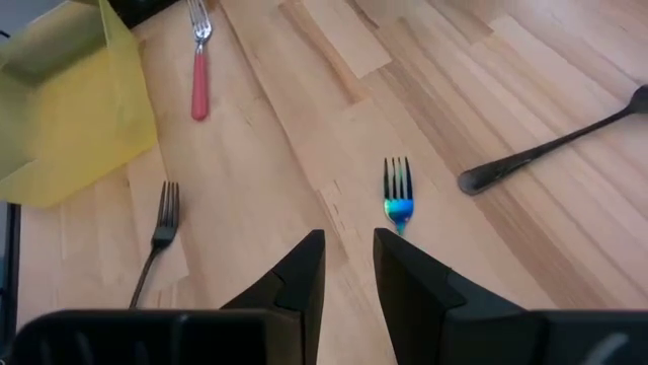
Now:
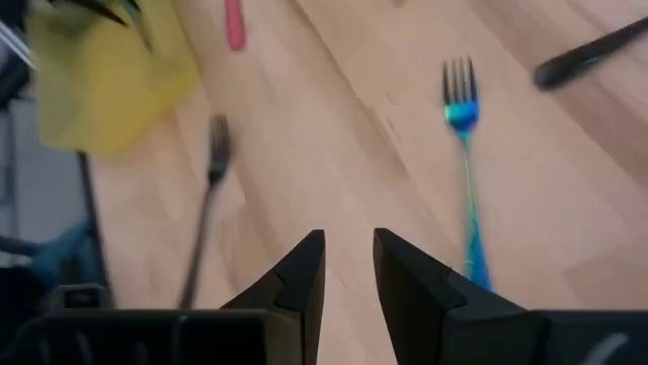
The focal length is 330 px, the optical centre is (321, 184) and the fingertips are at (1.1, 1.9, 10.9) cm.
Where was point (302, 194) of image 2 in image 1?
[245, 269]
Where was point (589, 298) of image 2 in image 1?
out of view
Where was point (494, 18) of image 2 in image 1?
[428, 128]
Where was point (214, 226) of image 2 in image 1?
[150, 296]
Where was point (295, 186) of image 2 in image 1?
[239, 260]
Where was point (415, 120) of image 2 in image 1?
[358, 209]
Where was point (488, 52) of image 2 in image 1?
[422, 155]
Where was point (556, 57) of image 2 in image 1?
[475, 167]
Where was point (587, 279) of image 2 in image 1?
out of view
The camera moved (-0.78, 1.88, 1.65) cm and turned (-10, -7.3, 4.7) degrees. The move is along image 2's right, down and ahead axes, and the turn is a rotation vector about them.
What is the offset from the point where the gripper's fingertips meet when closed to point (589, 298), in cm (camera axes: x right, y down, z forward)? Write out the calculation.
Same point in image 1: out of view, so can't triangulate
Estimated depth ≈ 19.4 cm
Right of the camera ≈ 16.0 cm
Down from the camera ≈ 6.8 cm
Offset = (right, down, depth) − fingertips = (16.0, 6.8, 19.4) − (1.1, 1.9, 10.9) = (14.9, 4.9, 8.5) cm
Would closing now pinch that exact spot? no
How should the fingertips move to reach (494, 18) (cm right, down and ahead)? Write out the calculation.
Same point in image 1: (428, 128)
Lens distortion: small
Without the rotation = (428, 128) rotated by (10, 7.3, -4.7) degrees = (476, 50)
Parallax in y = 50 − 18 = 32 px
Pixels from centre = 50 − 184 = -134 px
Depth = (focal length × move down − pixels from centre × move ahead) / parallax = (330 × 1.88 − (-134) × 1.65) / 32 = (620.4 − (-221.1)) / 32 = 841.5 / 32 = 26.3 cm
Right of the camera ≈ 14.0 cm
Down from the camera ≈ -13.4 cm
Offset = (right, down, depth) − fingertips = (14.0, -13.4, 26.3) − (1.1, 1.9, 10.9) = (12.9, -15.3, 15.4) cm
Would closing now pinch that exact spot? no
